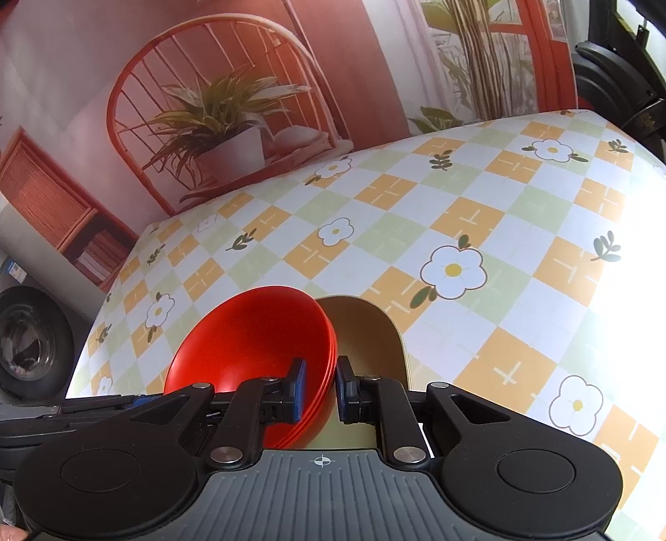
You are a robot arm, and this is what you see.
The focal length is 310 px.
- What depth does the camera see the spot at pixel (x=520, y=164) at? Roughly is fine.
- 0.28 m
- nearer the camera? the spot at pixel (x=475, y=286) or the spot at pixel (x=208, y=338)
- the spot at pixel (x=208, y=338)
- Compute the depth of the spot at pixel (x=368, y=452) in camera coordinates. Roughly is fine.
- 0.06 m
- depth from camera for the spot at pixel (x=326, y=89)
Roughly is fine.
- 0.46 m
